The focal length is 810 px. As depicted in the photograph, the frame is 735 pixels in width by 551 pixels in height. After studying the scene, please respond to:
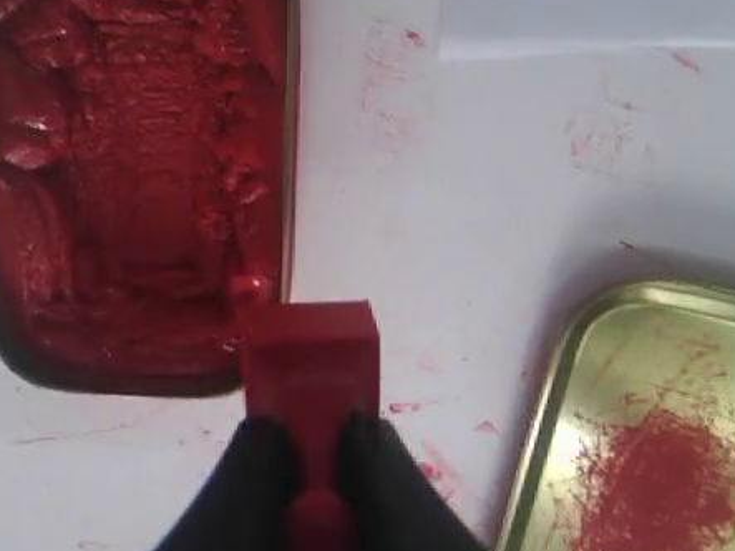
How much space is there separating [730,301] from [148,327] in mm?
159

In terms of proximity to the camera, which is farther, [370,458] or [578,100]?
[578,100]

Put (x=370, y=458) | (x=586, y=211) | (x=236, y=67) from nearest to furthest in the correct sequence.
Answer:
(x=370, y=458)
(x=236, y=67)
(x=586, y=211)

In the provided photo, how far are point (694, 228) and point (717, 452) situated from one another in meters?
0.066

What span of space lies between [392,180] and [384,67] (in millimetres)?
30

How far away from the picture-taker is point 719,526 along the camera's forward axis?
9.86 inches

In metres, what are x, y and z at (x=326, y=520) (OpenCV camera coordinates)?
(-0.005, 0.030, 0.102)

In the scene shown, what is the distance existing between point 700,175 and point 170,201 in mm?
143

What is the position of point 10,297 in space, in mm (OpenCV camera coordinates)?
(-95, 6, 212)

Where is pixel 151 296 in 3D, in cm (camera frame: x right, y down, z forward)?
(-6.0, 0.6, 22.4)

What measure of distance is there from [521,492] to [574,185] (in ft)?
0.299

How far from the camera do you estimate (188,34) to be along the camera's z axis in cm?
20.9

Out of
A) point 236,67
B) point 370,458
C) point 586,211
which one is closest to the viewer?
point 370,458

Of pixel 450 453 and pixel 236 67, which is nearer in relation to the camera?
pixel 236 67

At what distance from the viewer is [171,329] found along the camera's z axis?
22.3 cm

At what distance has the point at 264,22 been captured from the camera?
0.665ft

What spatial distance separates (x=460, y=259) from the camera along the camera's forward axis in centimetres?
23.2

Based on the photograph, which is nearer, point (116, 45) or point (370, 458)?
point (370, 458)

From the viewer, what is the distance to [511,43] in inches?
8.58

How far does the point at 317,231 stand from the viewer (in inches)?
9.07

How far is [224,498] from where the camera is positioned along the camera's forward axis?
9.1 cm

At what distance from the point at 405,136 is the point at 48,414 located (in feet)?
0.445

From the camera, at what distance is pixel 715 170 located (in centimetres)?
22.6
